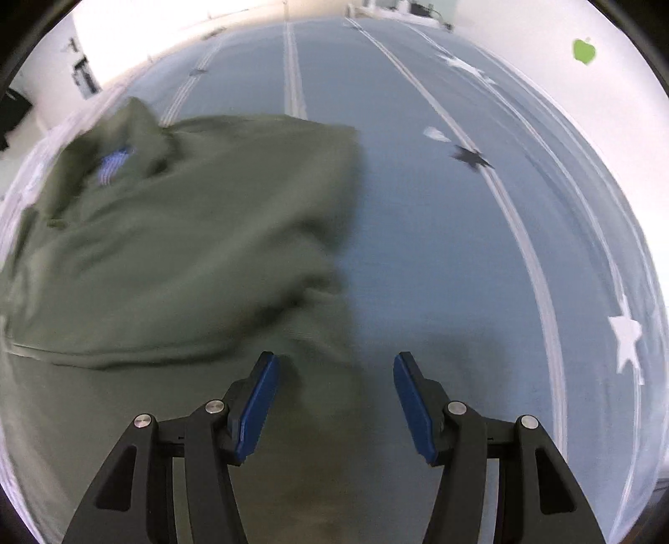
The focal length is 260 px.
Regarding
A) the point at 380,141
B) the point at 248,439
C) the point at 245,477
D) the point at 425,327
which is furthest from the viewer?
the point at 380,141

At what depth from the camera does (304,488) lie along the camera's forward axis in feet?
0.304

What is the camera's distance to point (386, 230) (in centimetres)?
15.4

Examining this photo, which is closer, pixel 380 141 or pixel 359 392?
pixel 359 392

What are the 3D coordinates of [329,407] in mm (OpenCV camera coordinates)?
(-2, 57, 110)

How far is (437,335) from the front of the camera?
12.7cm

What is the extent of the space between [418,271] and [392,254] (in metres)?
0.018

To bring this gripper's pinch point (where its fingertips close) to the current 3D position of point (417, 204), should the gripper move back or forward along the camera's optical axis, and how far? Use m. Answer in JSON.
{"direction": "forward", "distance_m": 0.035}

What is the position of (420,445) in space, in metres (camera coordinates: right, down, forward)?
(0.026, 0.048, 0.063)

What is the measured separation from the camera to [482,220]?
0.162 meters

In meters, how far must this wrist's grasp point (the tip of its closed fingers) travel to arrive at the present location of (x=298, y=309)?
0.030

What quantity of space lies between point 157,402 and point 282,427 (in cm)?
6.8

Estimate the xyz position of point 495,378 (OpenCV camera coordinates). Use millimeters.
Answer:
(91, 53, 117)

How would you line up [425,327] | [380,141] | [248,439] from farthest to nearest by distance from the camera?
[380,141], [425,327], [248,439]

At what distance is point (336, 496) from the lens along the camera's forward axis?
3.60 inches

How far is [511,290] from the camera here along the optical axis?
0.139 m

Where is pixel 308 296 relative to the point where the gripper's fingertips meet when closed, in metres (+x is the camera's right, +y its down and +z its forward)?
(-0.014, -0.030, 0.002)

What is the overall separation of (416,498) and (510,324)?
11.3 cm

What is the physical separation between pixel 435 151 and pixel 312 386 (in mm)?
207

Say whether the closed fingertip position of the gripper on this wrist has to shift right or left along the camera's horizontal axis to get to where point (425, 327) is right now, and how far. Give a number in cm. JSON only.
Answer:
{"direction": "right", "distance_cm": 4.8}

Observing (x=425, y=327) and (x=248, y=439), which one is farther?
(x=425, y=327)

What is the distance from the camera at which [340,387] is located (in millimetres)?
114

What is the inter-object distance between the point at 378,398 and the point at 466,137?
25.3cm

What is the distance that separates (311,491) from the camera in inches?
3.64

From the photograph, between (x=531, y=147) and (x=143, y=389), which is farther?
(x=531, y=147)

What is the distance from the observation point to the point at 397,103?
0.752 feet
